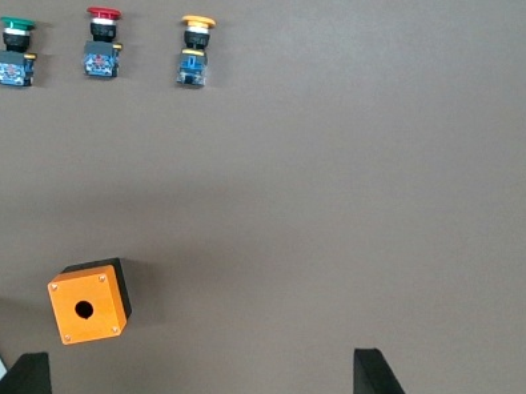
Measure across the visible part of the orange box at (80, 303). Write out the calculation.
Physical span ~ 8.6 cm
Endpoints: (54, 310), (127, 293)
Span in pixels = sqrt((127 - 54)**2 + (310 - 293)**2) = 75 px
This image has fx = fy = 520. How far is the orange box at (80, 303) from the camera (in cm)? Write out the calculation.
Distance = focal length * physical span / span in pixels = 520 * 8.6 / 75 = 59.6 cm
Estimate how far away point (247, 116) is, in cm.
63.1
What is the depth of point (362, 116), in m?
0.63
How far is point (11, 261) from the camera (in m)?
0.67
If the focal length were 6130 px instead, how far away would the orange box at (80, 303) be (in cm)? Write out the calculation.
Distance = focal length * physical span / span in pixels = 6130 * 8.6 / 75 = 702.9 cm
